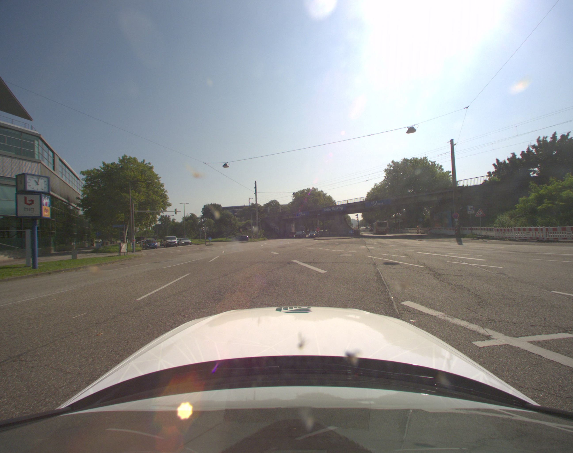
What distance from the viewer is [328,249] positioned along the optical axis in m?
13.9

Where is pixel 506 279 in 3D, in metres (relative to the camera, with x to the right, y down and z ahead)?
(5.51, 1.37, 5.47)

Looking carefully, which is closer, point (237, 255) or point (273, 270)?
point (273, 270)

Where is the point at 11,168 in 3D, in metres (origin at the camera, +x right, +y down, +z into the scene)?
(-36.02, -7.27, 27.69)

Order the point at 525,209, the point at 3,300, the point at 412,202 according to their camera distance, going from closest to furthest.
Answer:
the point at 3,300 < the point at 525,209 < the point at 412,202

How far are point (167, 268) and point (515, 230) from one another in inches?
996

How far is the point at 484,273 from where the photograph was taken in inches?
248

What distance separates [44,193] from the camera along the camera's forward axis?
491 inches

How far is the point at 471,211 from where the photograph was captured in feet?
77.2

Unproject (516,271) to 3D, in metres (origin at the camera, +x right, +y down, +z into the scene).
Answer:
(6.72, 1.37, 6.39)

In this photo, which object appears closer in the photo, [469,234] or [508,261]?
[508,261]

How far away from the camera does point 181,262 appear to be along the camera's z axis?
11744 millimetres

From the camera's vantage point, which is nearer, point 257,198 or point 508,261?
point 508,261

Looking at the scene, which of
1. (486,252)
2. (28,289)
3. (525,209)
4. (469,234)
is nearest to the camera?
(28,289)

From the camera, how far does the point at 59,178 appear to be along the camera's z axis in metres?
38.0

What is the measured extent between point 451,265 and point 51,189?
2085 cm

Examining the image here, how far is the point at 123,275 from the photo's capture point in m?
8.71

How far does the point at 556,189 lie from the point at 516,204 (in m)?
2.78

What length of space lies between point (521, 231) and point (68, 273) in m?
30.7

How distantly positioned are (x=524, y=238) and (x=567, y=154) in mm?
30407

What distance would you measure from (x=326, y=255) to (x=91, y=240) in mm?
89178

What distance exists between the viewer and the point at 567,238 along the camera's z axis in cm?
1491

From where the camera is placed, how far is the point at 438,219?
1422 inches
